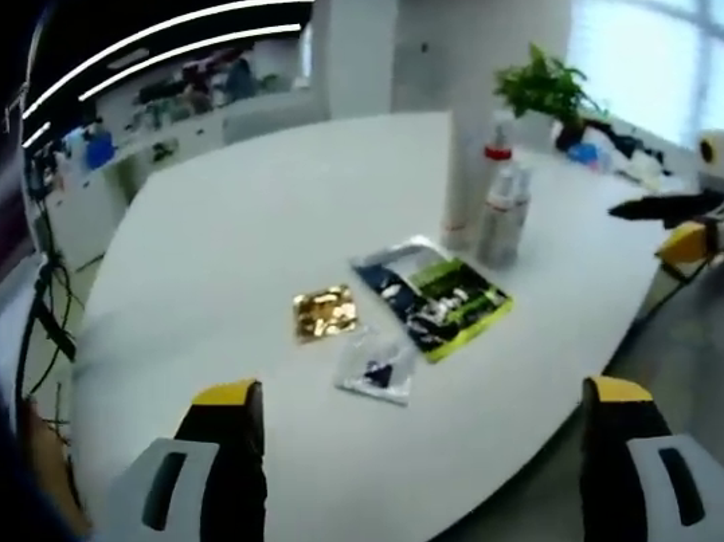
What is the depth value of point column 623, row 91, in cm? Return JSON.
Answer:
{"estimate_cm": 105.9}
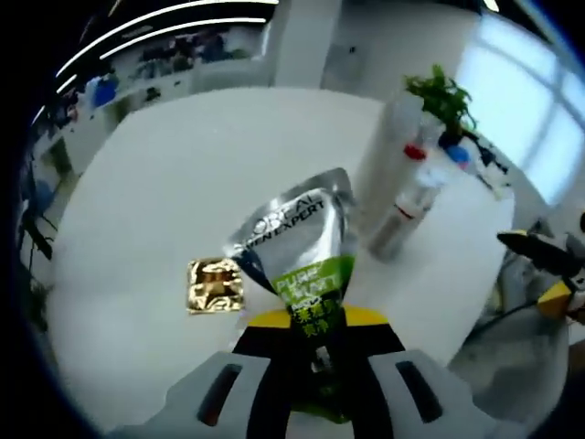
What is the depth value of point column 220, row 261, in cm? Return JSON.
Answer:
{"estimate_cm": 20.2}
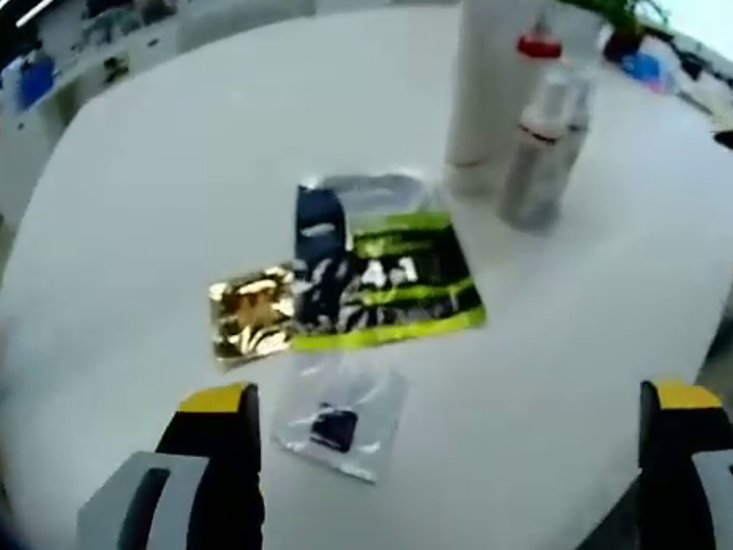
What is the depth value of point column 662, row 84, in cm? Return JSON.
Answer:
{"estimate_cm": 46.2}
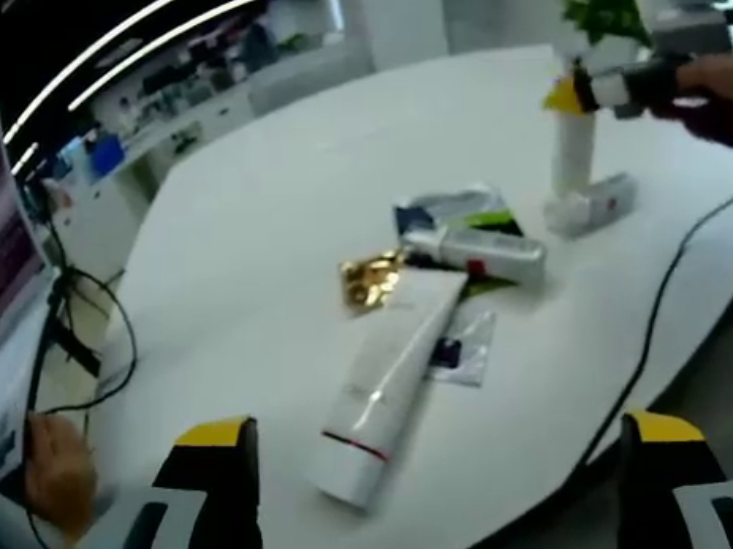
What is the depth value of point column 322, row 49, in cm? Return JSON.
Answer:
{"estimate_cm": 107.6}
